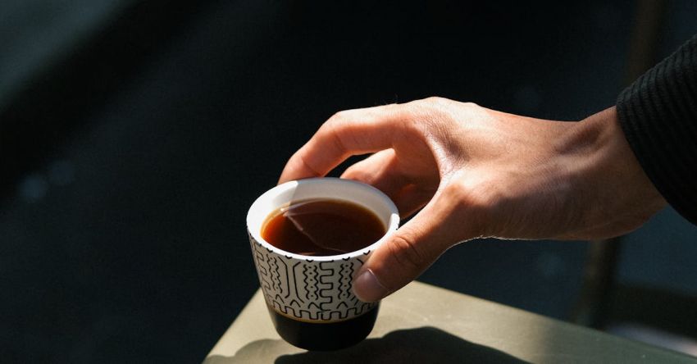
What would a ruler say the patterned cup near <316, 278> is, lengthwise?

I'd say 8.4 centimeters.

